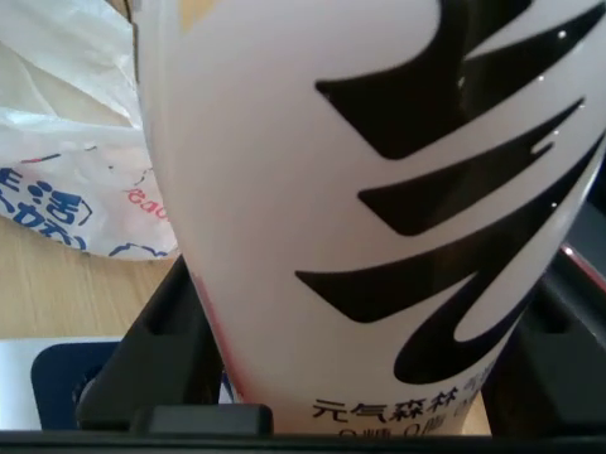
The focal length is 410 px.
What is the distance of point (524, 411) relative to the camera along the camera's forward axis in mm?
73

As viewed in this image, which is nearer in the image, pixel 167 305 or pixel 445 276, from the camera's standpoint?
pixel 445 276

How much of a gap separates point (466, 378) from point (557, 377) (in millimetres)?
15

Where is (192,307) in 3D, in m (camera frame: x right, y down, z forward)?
(-0.024, 0.017, 0.089)

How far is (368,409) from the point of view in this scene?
73 millimetres

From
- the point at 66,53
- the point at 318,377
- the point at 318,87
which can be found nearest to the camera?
the point at 318,87

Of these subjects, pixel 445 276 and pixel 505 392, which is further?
pixel 505 392

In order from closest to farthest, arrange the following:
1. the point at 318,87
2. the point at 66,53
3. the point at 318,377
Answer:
the point at 318,87 < the point at 318,377 < the point at 66,53

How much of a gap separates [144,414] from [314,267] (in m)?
0.036

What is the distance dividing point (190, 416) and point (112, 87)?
15.20 inches

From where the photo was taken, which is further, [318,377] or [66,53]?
[66,53]

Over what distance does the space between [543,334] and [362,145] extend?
59mm

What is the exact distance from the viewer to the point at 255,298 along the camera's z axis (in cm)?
6.3

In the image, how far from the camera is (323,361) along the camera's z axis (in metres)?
0.067

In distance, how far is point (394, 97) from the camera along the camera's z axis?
44mm

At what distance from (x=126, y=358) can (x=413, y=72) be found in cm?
6.8

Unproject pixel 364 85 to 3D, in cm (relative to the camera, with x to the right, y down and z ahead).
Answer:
(0.7, -1.5, 4.4)

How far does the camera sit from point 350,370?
0.067 meters

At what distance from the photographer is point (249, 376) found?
7.7 centimetres

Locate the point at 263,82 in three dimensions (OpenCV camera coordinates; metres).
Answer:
(-0.004, -0.016, 0.045)

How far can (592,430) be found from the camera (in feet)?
0.207

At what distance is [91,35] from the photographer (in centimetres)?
35.4

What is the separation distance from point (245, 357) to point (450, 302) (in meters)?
0.037
